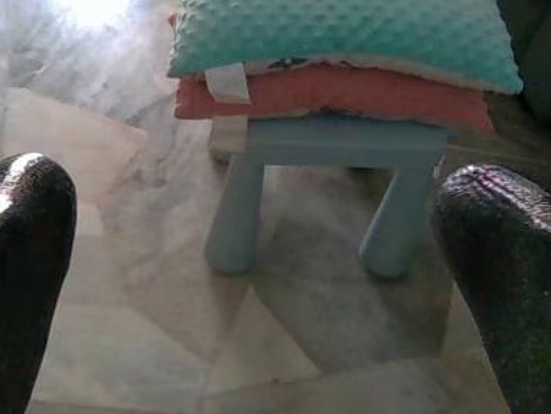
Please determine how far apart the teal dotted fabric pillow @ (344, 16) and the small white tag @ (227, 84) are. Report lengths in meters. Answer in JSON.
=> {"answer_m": 0.166}
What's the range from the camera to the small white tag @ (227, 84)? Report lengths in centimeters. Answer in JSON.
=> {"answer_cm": 73.3}
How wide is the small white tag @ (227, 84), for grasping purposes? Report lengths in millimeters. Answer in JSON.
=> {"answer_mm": 47}
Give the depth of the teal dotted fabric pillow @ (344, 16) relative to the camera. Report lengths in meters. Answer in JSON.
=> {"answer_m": 0.718}
